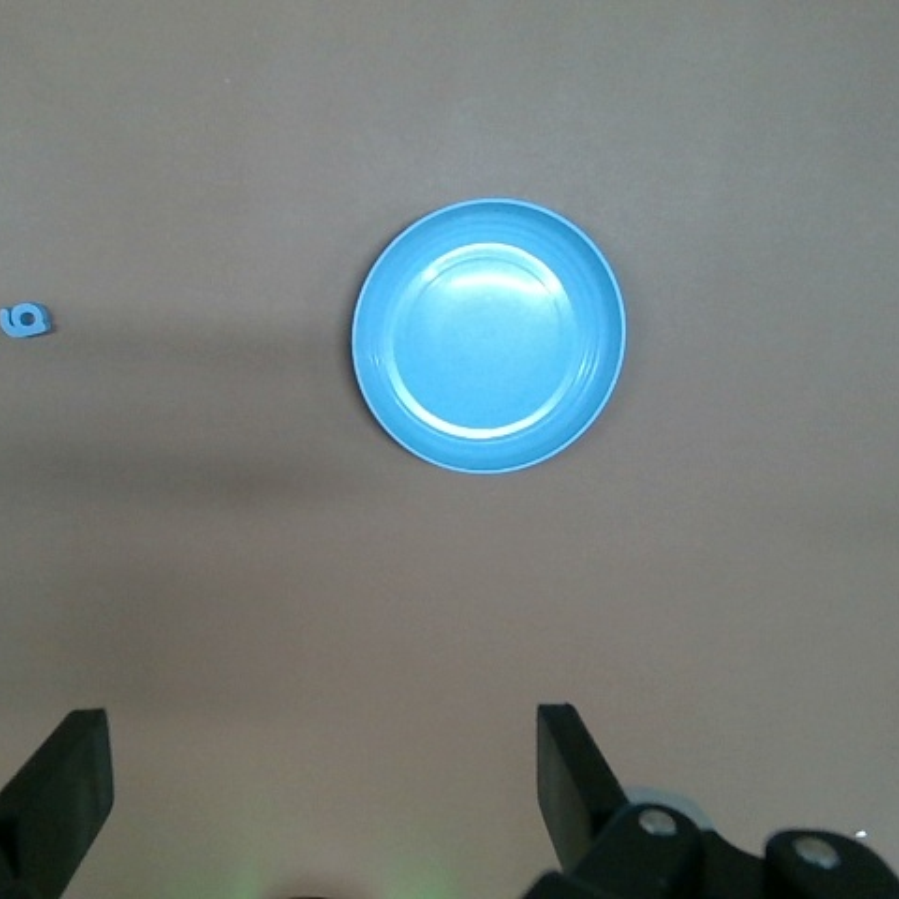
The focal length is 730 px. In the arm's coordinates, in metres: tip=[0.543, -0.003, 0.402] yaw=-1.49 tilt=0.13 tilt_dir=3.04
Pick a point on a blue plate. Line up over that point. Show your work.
Blue plate: pixel (489, 336)
Spot straight below the gripper: (365, 402)
Offset right in the picture ≈ 0.093 m
Offset up in the picture ≈ 0.051 m
Picture right, in the arm's axes = (cos(yaw), sin(yaw)) = (cos(-1.49), sin(-1.49)) = (0.081, -0.997)
Picture up, in the arm's axes = (-sin(yaw), cos(yaw)) = (0.997, 0.081)
Move = offset right × picture right + offset up × picture up = 0.093 × (0.081, -0.997) + 0.051 × (0.997, 0.081) = (0.058, -0.089) m
Target = tip + move = (0.543, -0.003) + (0.058, -0.089) = (0.601, -0.092) m
Length of the move = √(0.058² + (-0.089)²) = 0.106 m
Lined up before moving (within 0.02 m)? 0.106 ≥ 0.02, so no
